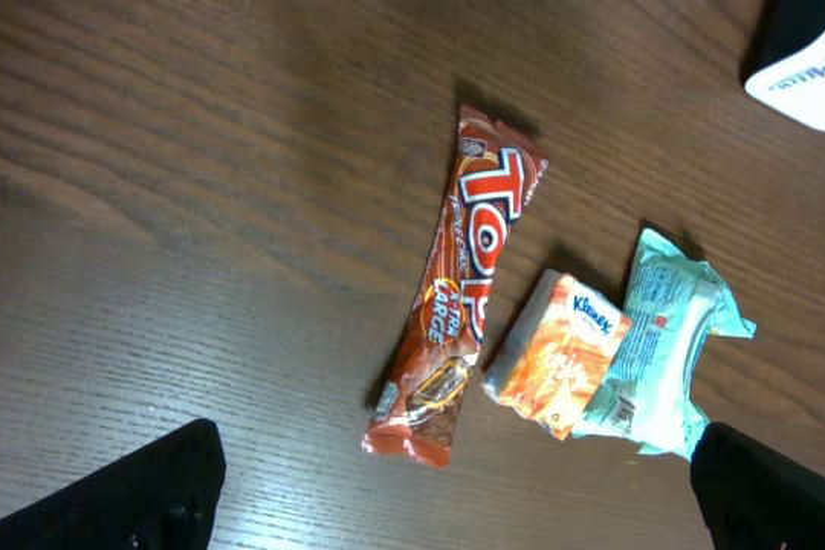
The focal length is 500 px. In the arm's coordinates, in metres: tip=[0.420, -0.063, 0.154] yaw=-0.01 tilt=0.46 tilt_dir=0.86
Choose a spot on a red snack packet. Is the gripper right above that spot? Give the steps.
Red snack packet: at (500, 167)
Going straight down, the gripper lands at: (352, 309)
Gap right in the image ≈ 0.062 m
Gap up in the image ≈ 0.069 m
Image right, in the arm's axes = (cos(yaw), sin(yaw)) = (cos(-0.01), sin(-0.01)) = (1.000, -0.010)
Image up, in the arm's axes = (-sin(yaw), cos(yaw)) = (0.010, 1.000)
Move = gap right * image right + gap up * image up = 0.062 * (1.000, -0.010) + 0.069 * (0.010, 1.000) = (0.063, 0.068) m
Target = tip + move = (0.420, -0.063) + (0.063, 0.068) = (0.483, 0.005) m
Length of the move = sqrt(0.063^2 + 0.068^2) = 0.093 m
Lined up (within 0.02 m)? 0.093 >= 0.02, so no
